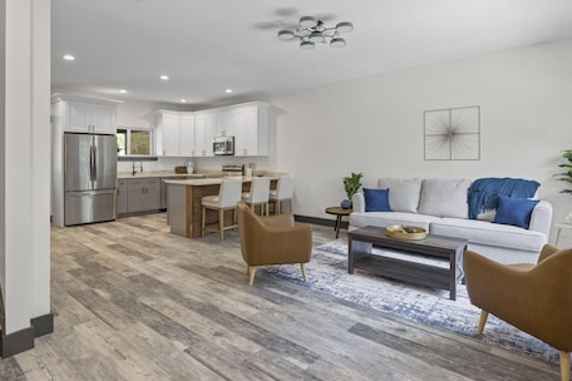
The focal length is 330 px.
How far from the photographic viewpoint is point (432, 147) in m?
5.01

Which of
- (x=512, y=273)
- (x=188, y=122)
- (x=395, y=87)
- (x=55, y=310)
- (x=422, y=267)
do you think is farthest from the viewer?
(x=188, y=122)

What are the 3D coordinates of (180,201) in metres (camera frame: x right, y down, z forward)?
(-1.72, 0.15, 5.52)

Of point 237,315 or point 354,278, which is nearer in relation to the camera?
point 237,315

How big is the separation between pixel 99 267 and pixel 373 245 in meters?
3.20

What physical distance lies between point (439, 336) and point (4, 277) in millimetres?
2967

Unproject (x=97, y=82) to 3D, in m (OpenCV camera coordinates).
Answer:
(-3.45, -2.01, 6.11)

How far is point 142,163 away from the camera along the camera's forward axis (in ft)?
27.1

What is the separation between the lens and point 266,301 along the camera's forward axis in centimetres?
304

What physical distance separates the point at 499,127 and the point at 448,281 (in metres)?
2.55

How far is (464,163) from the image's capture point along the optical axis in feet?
15.5

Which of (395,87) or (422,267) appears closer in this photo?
(422,267)

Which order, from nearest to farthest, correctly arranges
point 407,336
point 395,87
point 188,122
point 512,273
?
point 512,273
point 407,336
point 395,87
point 188,122

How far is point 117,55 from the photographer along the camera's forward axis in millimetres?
4579

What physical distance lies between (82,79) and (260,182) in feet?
12.0

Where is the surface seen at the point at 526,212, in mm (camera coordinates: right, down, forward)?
(2762, 242, 3723)

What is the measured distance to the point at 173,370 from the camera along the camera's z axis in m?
2.10

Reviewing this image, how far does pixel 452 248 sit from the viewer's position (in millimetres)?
3019

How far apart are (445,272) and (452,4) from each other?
259 cm

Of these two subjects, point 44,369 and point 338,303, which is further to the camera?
point 338,303

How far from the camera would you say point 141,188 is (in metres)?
7.56

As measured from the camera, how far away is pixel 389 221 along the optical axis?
4426 mm

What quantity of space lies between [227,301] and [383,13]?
3.15 meters
